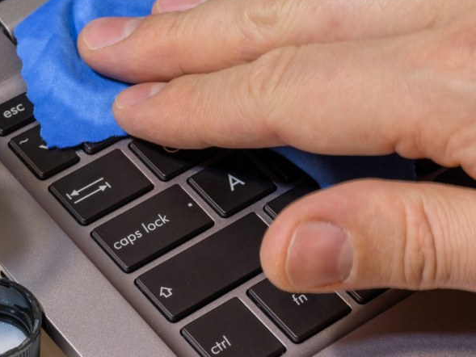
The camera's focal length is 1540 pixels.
### From where this photo was taken, how far away is the keyboard key located at (205, 268) in m? Just the number.
0.347

### Estimate the distance from the camera to the blue microfiber cloth located at (94, 93). [m] Just the number.
0.376

